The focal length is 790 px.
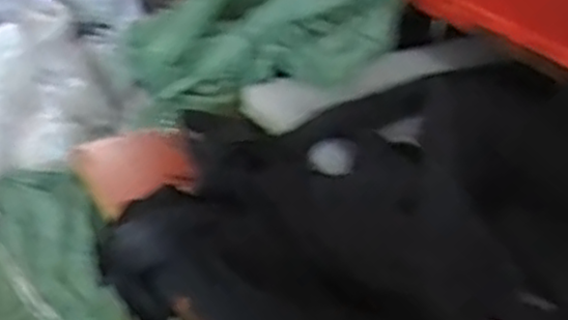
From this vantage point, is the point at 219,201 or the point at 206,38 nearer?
the point at 219,201

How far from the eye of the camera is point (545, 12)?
37.17 inches

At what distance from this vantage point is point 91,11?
1.833 metres

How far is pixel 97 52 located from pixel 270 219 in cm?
113.2

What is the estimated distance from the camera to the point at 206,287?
25.51 inches

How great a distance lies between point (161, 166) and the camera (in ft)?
3.149

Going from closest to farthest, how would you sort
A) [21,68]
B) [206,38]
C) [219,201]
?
[219,201], [206,38], [21,68]

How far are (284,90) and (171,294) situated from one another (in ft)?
1.326

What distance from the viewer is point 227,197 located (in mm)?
776

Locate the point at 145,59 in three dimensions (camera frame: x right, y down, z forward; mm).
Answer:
(-195, -142, 1111)

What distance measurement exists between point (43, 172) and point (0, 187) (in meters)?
0.094

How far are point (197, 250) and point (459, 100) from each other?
39.2cm

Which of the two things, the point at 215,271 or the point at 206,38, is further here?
the point at 206,38

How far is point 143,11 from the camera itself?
73.59 inches

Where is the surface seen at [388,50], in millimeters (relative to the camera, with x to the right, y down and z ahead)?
(141, -152, 1149)

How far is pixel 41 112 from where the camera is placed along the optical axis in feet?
5.131

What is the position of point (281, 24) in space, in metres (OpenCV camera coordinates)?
(-0.006, -0.189, 1.129)

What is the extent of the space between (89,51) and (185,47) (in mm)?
685

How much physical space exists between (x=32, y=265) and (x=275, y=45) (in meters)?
0.790

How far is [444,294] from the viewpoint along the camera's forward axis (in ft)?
1.579

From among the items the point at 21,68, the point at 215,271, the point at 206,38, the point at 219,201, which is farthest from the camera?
the point at 21,68

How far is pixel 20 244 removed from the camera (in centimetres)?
155.9
